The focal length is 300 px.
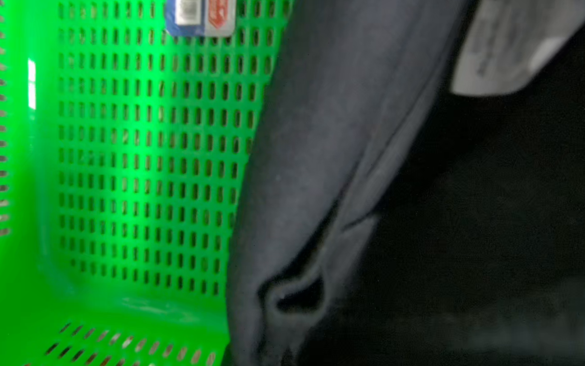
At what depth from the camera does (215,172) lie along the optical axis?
0.181 metres

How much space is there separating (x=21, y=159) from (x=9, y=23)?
79 millimetres

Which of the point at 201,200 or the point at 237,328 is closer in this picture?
the point at 237,328

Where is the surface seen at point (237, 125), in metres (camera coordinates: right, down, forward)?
(-0.034, -0.032, 0.177)

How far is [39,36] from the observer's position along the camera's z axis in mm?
181

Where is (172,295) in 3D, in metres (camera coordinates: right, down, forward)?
(-0.082, 0.071, 0.197)

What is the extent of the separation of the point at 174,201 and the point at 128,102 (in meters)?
0.064

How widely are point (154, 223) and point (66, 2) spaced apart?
0.140 m

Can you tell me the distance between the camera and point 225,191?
0.182 m

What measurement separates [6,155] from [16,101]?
0.034 metres

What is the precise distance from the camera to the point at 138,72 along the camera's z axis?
0.580 feet

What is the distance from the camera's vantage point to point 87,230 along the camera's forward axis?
0.195 metres

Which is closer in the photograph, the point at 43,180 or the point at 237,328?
the point at 237,328

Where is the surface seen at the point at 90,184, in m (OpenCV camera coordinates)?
(-0.137, 0.001, 0.192)

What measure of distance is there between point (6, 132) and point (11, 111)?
12 millimetres

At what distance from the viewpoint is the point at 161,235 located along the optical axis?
0.195 meters

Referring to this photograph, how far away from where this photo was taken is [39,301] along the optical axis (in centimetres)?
19.5

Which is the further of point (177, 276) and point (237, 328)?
point (177, 276)

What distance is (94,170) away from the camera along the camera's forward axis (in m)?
0.189

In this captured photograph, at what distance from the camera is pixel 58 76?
7.21 inches

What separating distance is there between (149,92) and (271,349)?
0.524 feet

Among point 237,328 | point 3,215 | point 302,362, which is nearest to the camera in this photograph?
point 237,328

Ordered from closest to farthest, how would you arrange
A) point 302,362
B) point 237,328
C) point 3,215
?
1. point 237,328
2. point 302,362
3. point 3,215
